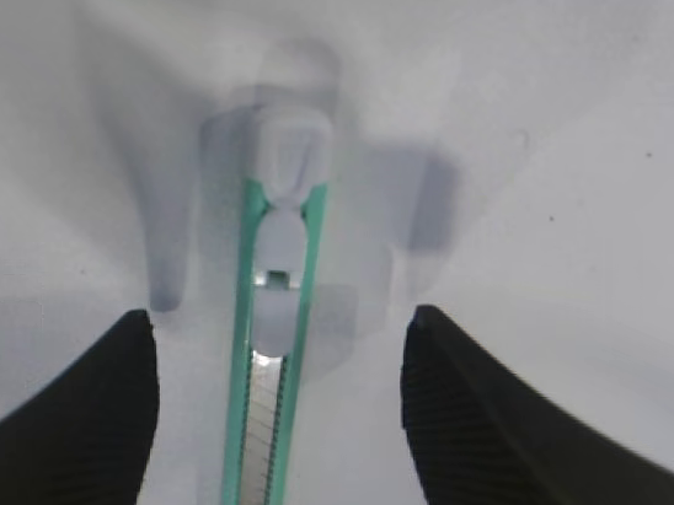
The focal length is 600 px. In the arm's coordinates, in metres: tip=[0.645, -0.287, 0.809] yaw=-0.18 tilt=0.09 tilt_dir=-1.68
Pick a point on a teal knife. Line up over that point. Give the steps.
Teal knife: pixel (278, 296)
Where the gripper would land: (276, 325)
Error right in the image ≈ 0.001 m
Error up in the image ≈ 0.008 m
Image right, in the arm's axes = (cos(yaw), sin(yaw)) = (cos(-0.18), sin(-0.18)) = (0.984, -0.179)
Image up, in the arm's axes = (-sin(yaw), cos(yaw)) = (0.179, 0.984)
Move = error right × image right + error up × image up = 0.001 × (0.984, -0.179) + 0.008 × (0.179, 0.984) = (0.002, 0.008) m
Goal = tip + move = (0.645, -0.287) + (0.002, 0.008) = (0.647, -0.279) m
Length of the move = √(0.002² + 0.008²) = 0.008 m
Lined up before the move (within 0.02 m)? 0.008 < 0.02, so yes
